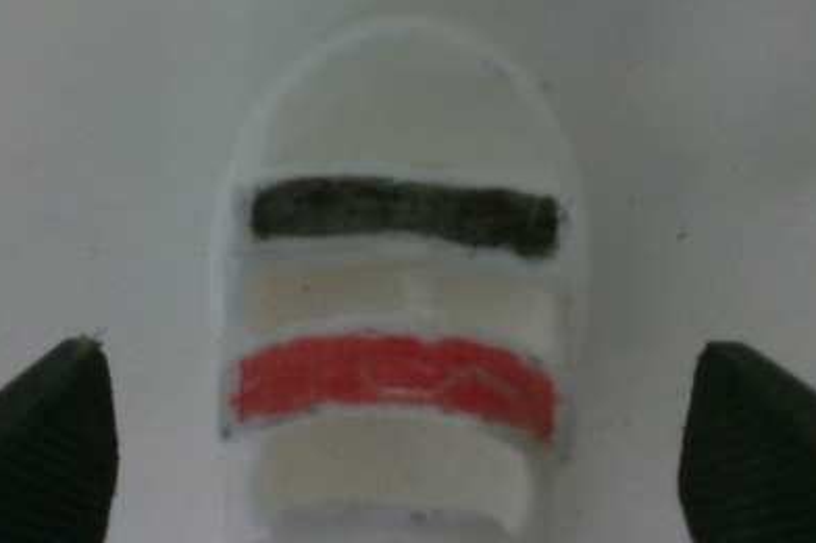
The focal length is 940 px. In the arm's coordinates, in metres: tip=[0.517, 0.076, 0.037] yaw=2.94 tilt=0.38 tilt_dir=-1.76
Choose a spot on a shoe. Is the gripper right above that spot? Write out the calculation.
Shoe: pixel (396, 294)
Going straight down, the gripper lands at: (387, 423)
Error right in the image ~ 0.002 m
Error up in the image ~ 0.016 m
Image right, in the arm's axes = (cos(yaw), sin(yaw)) = (cos(2.94), sin(2.94)) = (-0.980, 0.200)
Image up, in the arm's axes = (-sin(yaw), cos(yaw)) = (-0.200, -0.980)
Move = error right * image right + error up * image up = 0.002 * (-0.980, 0.200) + 0.016 * (-0.200, -0.980) = (-0.005, -0.015) m
Target = tip + move = (0.517, 0.076) + (-0.005, -0.015) = (0.512, 0.061) m
Length of the move = sqrt((-0.005)**2 + (-0.015)**2) = 0.016 m
Lined up (within 0.02 m)? 0.016 < 0.02, so yes
